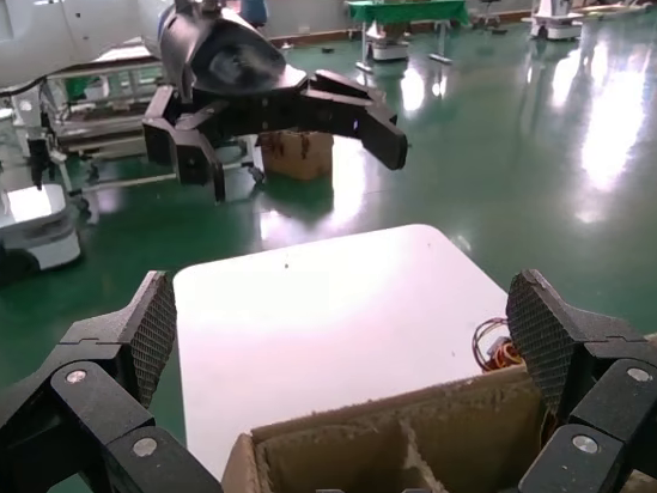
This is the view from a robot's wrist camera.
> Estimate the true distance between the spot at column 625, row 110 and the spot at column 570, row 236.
2.05 m
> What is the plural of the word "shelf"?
Shelves
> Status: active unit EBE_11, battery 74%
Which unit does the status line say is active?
EBE_11
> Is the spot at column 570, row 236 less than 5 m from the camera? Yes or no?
yes
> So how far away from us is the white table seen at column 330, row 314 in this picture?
0.92 m
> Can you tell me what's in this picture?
Black gripper fingers frame a white surface and an open cardboard box, with another robot gripper above and a shiny green floor behind.
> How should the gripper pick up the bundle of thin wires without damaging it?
Grip it gently and avoid tugging
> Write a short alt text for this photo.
A robot gripper reaches over an open cardboard box beside a white tabletop in a workshop.
